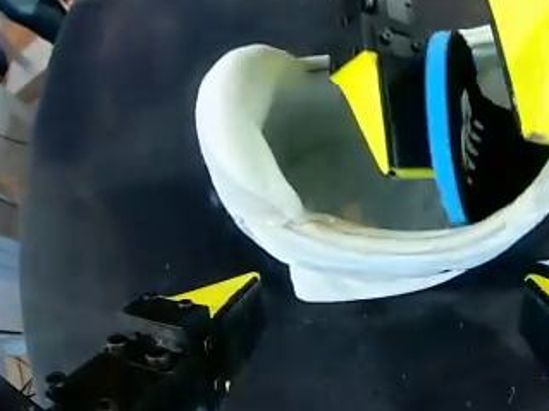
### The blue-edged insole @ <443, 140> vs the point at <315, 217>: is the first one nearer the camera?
yep

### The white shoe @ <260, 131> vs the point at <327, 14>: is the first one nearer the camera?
yep

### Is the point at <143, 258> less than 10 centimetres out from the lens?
nope

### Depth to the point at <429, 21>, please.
21.1 centimetres

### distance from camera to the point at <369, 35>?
9.0 centimetres

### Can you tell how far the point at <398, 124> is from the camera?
9.1 centimetres

